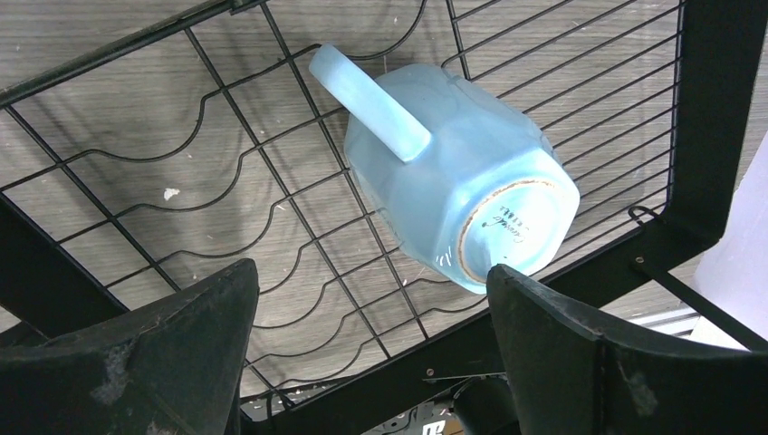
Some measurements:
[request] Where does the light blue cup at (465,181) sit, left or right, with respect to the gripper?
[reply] right
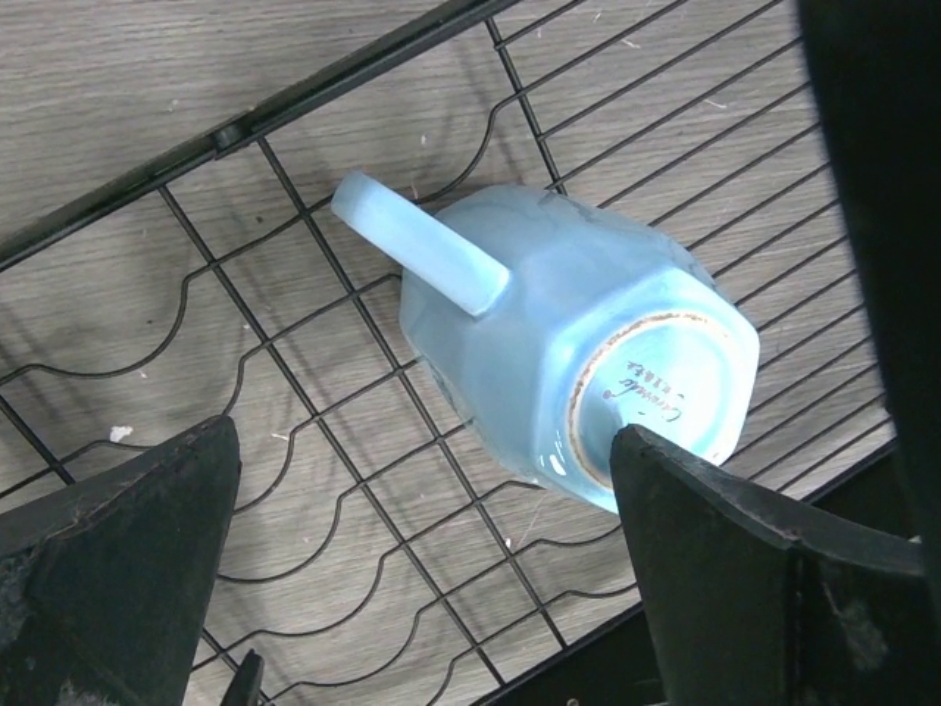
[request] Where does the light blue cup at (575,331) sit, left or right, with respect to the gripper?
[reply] right
